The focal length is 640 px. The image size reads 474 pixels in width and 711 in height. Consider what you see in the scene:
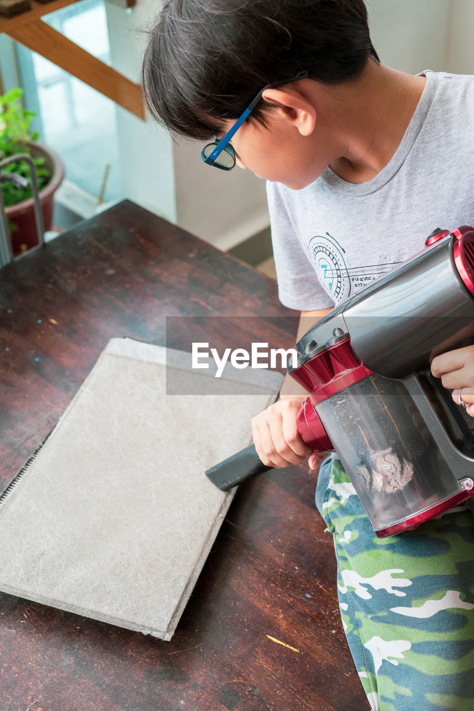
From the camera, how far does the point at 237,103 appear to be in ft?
2.14

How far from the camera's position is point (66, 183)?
248cm

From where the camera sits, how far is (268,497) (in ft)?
3.27

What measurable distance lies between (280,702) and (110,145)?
2.10 meters

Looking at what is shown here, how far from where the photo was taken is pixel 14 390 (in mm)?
1133

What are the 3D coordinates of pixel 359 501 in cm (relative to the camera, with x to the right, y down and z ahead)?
(17, 20, 88)

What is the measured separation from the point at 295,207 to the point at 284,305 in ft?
0.85

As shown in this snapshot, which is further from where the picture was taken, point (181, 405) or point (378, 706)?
point (181, 405)

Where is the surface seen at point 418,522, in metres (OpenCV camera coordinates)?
(0.20, 0.19, 0.72)

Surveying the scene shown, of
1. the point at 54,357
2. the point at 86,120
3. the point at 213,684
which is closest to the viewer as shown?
the point at 213,684

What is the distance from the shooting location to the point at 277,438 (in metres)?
0.82

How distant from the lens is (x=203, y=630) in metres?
0.85

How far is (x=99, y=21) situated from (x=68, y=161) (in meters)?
0.57

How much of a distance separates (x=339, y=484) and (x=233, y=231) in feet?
4.64

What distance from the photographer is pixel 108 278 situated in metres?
1.34

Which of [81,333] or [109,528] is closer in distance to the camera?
[109,528]

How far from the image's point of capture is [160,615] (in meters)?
0.83

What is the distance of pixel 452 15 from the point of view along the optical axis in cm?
213

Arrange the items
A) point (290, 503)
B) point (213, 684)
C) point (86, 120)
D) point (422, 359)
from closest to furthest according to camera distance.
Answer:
1. point (422, 359)
2. point (213, 684)
3. point (290, 503)
4. point (86, 120)

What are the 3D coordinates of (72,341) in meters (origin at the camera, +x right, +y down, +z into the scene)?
(-0.31, -0.03, 1.22)

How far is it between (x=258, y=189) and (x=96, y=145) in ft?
2.40

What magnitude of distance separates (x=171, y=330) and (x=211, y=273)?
18 cm

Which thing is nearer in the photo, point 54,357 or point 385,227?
point 385,227
